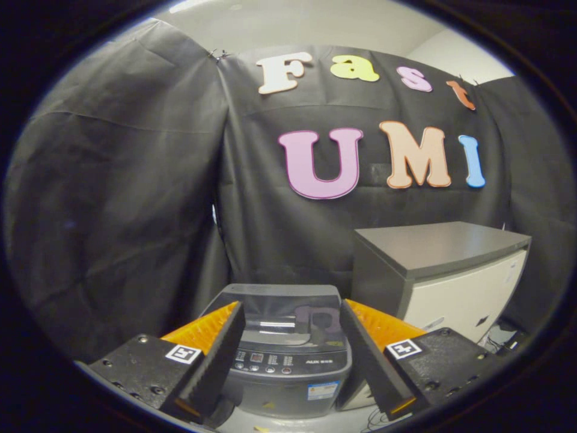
Input: At what distance from the camera does the control panel near (281, 361) appear?
Output: It's about 27.1cm away.
Input: Need to know if the surface at (361, 308) is further from the camera than the surface at (320, 261). (Y/N)
Output: N
Input: Not the pixel distance, the real one: how far is the surface at (160, 284) from the control panel near (281, 361)?
Output: Approximately 37.4cm.
Input: What's the camera's distance to the surface at (190, 344)?
Output: 7.1cm, roughly.
Input: How far off is the surface at (361, 308) from the surface at (264, 187)?
Output: Straight line: 61.3cm.
Input: What's the camera depth reading for the surface at (284, 157)?
Output: It's roughly 67.5cm from the lens.
